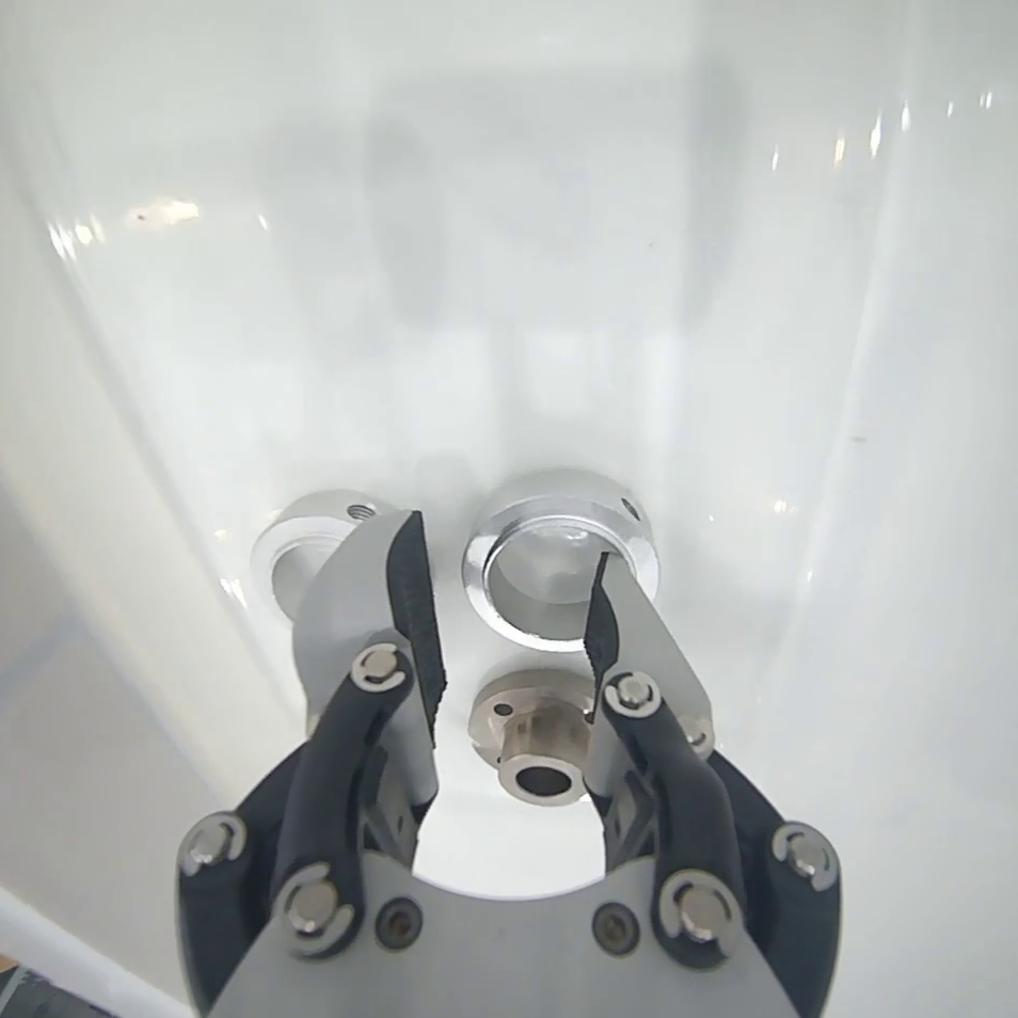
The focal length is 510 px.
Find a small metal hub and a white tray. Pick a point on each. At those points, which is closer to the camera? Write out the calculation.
Small metal hub: pixel (534, 743), depth ≈ 16.0 cm
White tray: pixel (525, 318), depth ≈ 10.7 cm
Compare the depths: 10.7 < 16.0
Answer: white tray
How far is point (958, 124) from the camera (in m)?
0.078
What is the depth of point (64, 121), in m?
0.094
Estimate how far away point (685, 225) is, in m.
0.094
